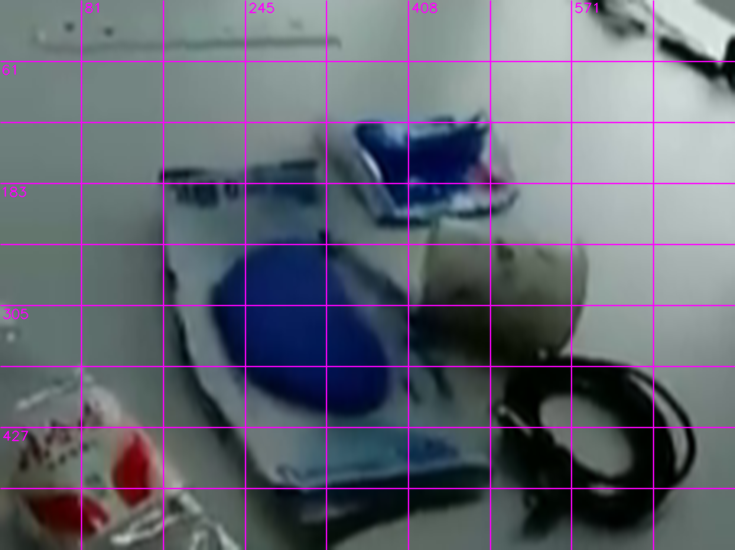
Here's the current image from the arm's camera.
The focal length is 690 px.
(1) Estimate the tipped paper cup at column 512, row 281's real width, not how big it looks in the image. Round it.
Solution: 8 cm
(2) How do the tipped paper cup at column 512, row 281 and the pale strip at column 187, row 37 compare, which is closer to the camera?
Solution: The tipped paper cup
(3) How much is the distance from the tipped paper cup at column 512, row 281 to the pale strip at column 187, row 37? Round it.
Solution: 37 cm
